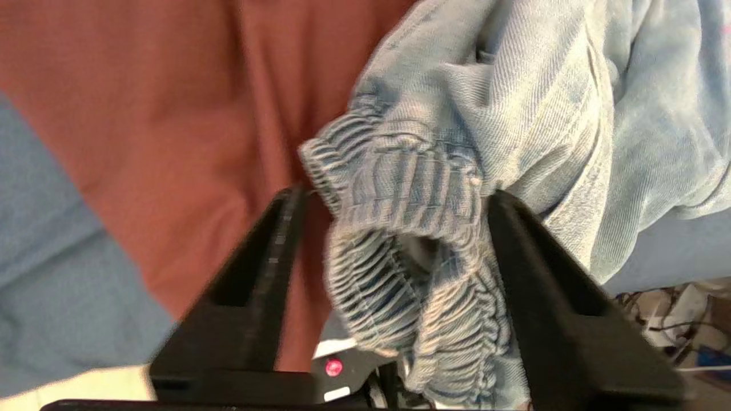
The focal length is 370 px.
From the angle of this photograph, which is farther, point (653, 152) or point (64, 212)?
point (653, 152)

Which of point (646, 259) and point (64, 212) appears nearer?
point (64, 212)

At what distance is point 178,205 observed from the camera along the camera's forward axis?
194 millimetres

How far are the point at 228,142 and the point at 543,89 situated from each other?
0.495 feet

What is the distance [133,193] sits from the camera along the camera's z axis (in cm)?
18.9

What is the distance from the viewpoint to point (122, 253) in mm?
208

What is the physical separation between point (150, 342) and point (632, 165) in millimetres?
339

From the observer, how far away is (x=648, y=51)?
0.260 meters

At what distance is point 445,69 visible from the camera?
0.485 feet

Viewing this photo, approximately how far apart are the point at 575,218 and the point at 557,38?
81mm

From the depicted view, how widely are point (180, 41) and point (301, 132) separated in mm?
71

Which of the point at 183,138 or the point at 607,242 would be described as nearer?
the point at 183,138

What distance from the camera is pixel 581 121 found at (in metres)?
0.165

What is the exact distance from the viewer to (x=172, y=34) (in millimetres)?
175

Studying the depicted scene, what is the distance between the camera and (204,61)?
0.602 ft

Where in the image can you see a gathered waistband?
(400,228)

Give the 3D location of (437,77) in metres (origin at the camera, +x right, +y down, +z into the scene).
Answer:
(0.027, -0.052, 0.148)

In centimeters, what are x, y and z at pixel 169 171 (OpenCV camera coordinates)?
(-10.1, -1.9, 18.8)
